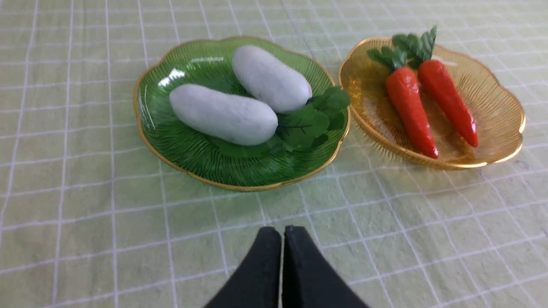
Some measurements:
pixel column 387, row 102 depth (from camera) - 0.548 meters
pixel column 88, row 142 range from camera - 0.431 meters
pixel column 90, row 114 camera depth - 0.457 meters
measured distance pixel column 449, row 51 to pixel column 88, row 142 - 0.517 meters
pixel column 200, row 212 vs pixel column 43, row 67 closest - pixel column 200, row 212
